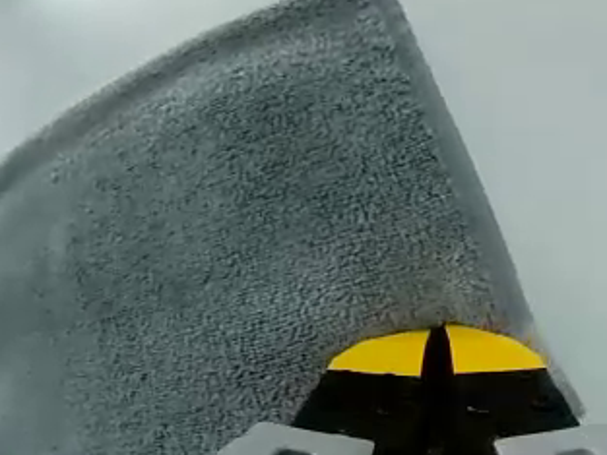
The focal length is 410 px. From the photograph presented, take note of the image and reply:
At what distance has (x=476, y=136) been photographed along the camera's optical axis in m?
0.129

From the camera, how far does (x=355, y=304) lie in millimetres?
120

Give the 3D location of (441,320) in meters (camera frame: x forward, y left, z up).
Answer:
(0.112, -0.038, -0.028)

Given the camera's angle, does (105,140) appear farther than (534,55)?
Yes

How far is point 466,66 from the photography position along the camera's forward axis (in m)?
0.136

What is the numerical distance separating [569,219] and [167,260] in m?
0.139

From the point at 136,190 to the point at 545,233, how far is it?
148 mm

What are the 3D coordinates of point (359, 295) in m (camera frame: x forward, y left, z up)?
(0.120, -0.016, -0.020)

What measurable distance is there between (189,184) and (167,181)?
0.033 feet

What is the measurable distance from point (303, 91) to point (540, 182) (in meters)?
0.088

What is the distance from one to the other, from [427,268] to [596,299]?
0.060m

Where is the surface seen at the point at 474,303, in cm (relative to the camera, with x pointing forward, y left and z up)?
(11.1, -4.8, -2.3)

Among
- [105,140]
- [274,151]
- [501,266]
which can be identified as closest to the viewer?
[501,266]

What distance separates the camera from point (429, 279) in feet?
0.378

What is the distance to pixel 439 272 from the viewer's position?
0.377ft

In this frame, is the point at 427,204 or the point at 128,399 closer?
the point at 427,204

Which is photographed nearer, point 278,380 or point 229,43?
point 278,380

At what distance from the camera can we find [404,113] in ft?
0.411

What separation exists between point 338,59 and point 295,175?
44 mm

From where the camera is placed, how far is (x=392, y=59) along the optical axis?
0.424 feet

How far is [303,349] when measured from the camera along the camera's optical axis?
4.83 inches

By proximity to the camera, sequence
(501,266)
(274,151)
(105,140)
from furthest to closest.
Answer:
(105,140) > (274,151) > (501,266)

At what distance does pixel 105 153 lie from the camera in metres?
0.159
